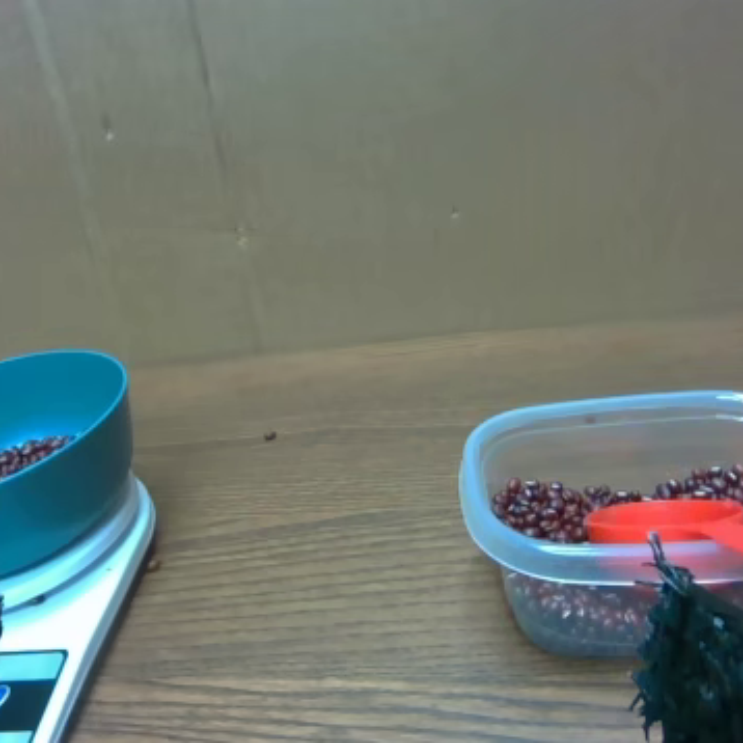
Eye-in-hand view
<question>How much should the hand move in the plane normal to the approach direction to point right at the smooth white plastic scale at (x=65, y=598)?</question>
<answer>left by 0.137 metres, down by 0.181 metres</answer>
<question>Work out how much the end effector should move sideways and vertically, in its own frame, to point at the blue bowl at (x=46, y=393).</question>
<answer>left by 0.190 metres, down by 0.131 metres</answer>
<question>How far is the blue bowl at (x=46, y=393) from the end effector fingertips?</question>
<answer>~0.399 metres</answer>
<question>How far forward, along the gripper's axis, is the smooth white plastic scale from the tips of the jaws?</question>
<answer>~0.192 metres</answer>
